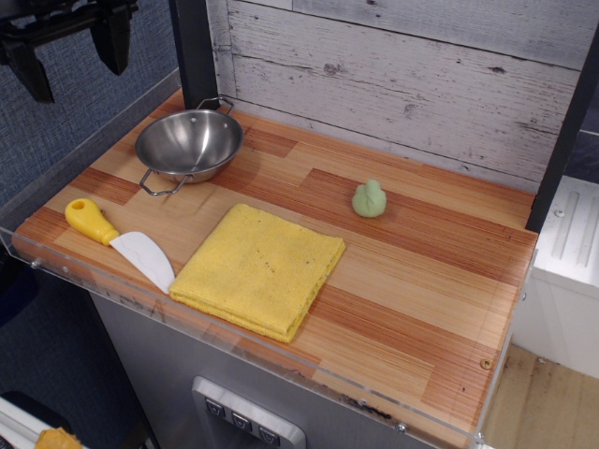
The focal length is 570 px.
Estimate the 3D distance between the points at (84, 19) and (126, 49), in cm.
3.4
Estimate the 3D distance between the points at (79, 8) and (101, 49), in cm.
3.9
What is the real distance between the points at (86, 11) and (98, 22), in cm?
1.0
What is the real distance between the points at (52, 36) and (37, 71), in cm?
2.4
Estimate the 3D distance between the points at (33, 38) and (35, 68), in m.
0.02
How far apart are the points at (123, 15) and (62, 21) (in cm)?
3.7
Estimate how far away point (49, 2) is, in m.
0.33
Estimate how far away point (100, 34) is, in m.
0.39
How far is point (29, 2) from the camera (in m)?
0.33
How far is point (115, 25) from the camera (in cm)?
36.9
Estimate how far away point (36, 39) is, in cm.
35.0
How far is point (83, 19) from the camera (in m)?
0.36
